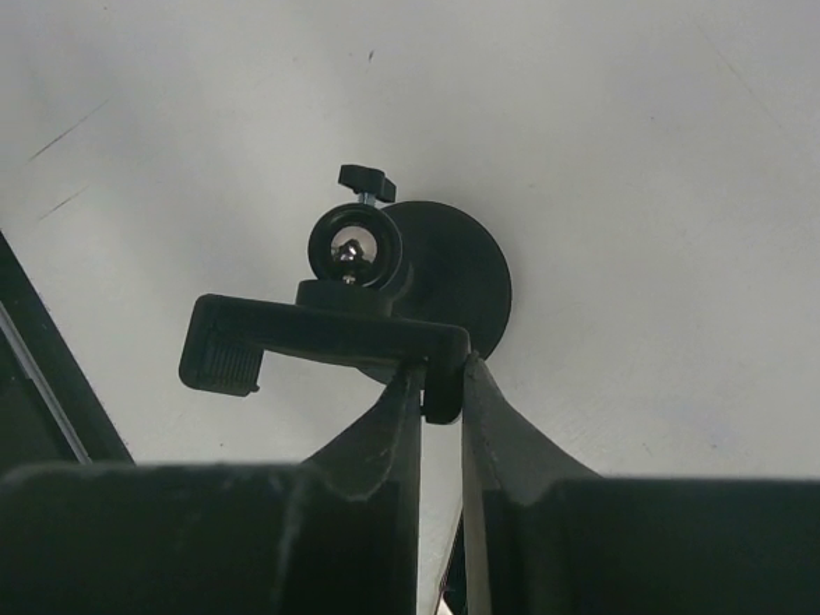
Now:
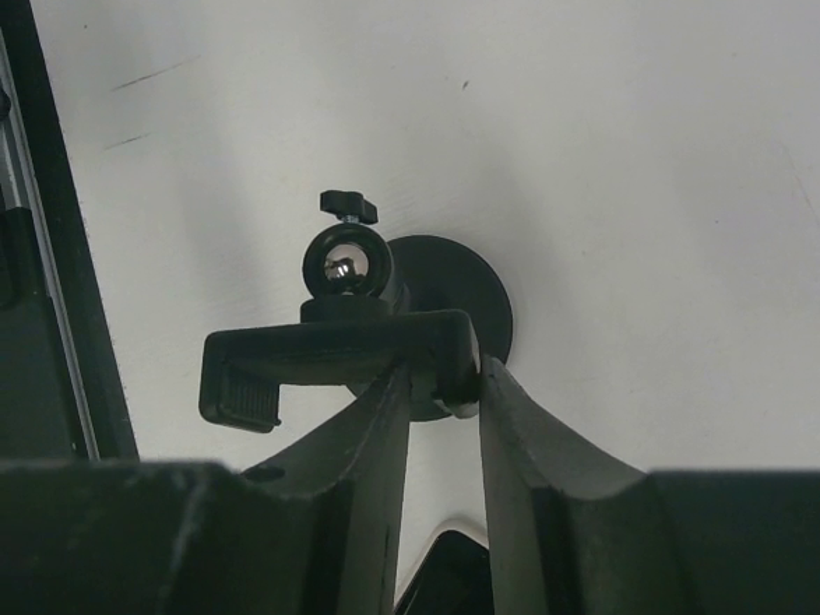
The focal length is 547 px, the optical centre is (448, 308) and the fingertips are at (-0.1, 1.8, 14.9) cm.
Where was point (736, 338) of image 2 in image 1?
[702, 226]
